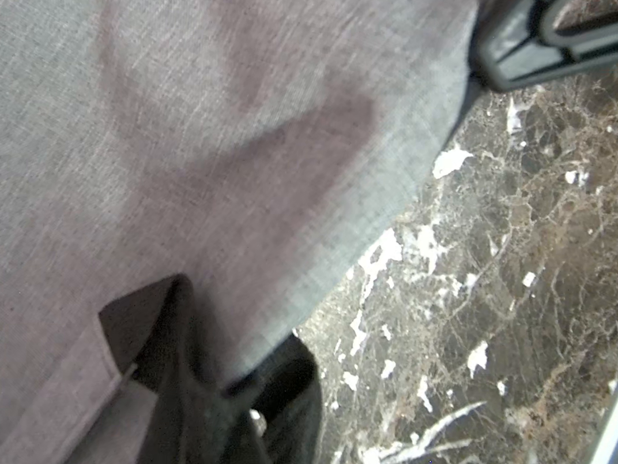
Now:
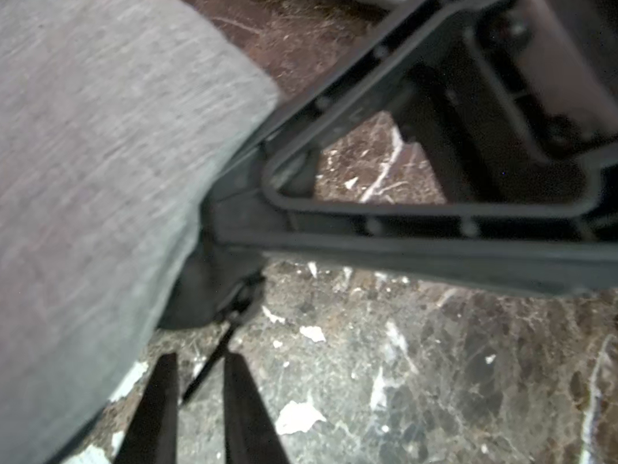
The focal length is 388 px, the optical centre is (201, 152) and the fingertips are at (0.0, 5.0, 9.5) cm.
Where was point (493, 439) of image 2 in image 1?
[616, 119]
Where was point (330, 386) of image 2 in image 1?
[471, 129]
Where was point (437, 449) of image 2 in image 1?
[569, 143]
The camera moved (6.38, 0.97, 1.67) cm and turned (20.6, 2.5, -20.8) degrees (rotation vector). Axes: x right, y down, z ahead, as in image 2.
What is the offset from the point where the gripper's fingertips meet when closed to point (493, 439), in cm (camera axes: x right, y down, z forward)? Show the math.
Match in image 1: (616, 119)
Lens distortion: small
Without the rotation = (616, 119) rotated by (-20.6, -2.5, 20.8) degrees = (581, 416)
Shift in x = 581 - 493 = 88 px
Pixels from centre = 581 - 201 = 380 px
Depth = (focal length * move right - pixels from centre * move ahead) / shift = (388 * 6.38 - 380 * 1.67) / 88 = (2475.44 - 634.6) / 88 = 1840.84 / 88 = 20.9 cm
Right of the camera ≈ 15.8 cm
Down from the camera ≈ 14.5 cm
Offset = (right, down, depth) - fingertips = (15.8, 14.5, 20.9) - (0.0, 5.0, 9.5) = (15.8, 9.5, 11.4) cm
Would the fingertips close on that exact spot? no
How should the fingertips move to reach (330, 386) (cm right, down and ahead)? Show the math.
Match in image 1: (471, 129)
Lens distortion: small
Without the rotation = (471, 129) rotated by (-20.6, -2.5, 20.8) degrees = (434, 371)
Shift in x = 434 - 330 = 104 px
Pixels from centre = 434 - 201 = 233 px
Depth = (focal length * move right - pixels from centre * move ahead) / shift = (388 * 6.38 - 233 * 1.67) / 104 = (2475.44 - 389.11) / 104 = 2086.33 / 104 = 20.1 cm
Right of the camera ≈ 6.7 cm
Down from the camera ≈ 11.4 cm
Offset = (right, down, depth) - fingertips = (6.7, 11.4, 20.1) - (0.0, 5.0, 9.5) = (6.7, 6.4, 10.6) cm
Would the fingertips close on that exact spot? no
